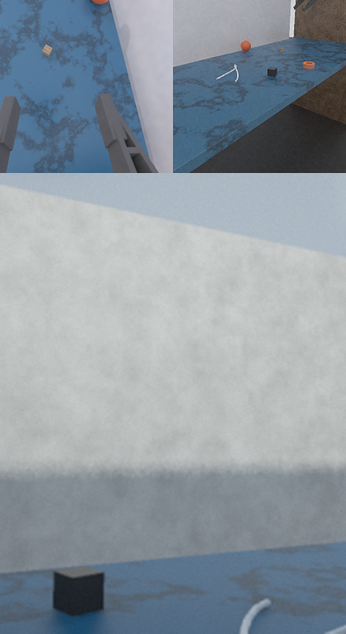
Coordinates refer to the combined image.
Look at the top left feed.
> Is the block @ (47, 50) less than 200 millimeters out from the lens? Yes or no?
no
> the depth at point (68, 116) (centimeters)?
The depth is 34.3 centimeters.
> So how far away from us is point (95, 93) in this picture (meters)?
0.374 meters from the camera.
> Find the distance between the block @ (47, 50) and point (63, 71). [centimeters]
Somewhere around 7.2 centimeters.
